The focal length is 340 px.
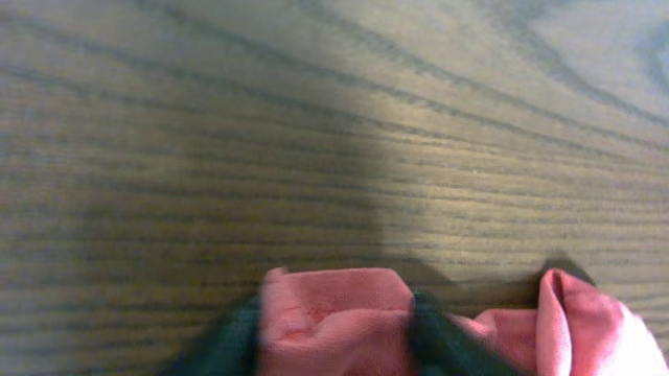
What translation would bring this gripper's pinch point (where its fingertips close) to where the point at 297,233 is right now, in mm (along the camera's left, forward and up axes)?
(12, 14, 19)

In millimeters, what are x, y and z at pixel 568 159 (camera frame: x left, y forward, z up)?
(-106, 154, 13)

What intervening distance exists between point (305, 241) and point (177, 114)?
0.181 ft

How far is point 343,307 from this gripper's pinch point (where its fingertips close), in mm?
6

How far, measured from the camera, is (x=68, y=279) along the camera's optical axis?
0.088 metres

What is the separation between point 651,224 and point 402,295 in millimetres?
153

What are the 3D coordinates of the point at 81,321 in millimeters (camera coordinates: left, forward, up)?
(67, 88, -35)

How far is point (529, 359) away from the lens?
12.0 centimetres

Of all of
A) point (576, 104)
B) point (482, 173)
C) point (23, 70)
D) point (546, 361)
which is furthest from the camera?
point (576, 104)

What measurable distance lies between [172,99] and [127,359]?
7.4cm

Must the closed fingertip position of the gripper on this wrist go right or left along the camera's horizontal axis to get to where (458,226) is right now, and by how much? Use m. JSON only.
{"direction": "right", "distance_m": 0.047}

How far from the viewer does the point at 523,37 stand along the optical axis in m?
0.152

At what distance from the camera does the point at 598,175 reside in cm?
16.0

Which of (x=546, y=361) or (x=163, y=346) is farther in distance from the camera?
(x=546, y=361)

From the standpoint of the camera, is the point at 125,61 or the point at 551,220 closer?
the point at 125,61

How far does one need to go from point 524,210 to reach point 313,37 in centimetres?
11.0

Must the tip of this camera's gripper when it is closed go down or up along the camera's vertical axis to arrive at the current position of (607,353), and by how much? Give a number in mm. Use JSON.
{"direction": "down", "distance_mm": 23}

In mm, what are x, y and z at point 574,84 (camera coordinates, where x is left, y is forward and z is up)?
(-113, 160, 50)

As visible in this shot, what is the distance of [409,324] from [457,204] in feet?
0.181

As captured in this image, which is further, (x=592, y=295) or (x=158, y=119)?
(x=592, y=295)

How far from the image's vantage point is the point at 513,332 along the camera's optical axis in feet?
0.406

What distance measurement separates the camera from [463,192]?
13.2 centimetres

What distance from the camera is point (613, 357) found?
0.115 meters

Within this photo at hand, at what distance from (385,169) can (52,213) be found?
0.324 feet

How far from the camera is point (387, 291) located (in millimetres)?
105

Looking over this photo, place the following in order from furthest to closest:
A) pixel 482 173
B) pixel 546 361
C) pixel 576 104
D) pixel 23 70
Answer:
pixel 576 104 > pixel 482 173 > pixel 546 361 > pixel 23 70

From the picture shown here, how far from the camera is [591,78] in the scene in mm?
165
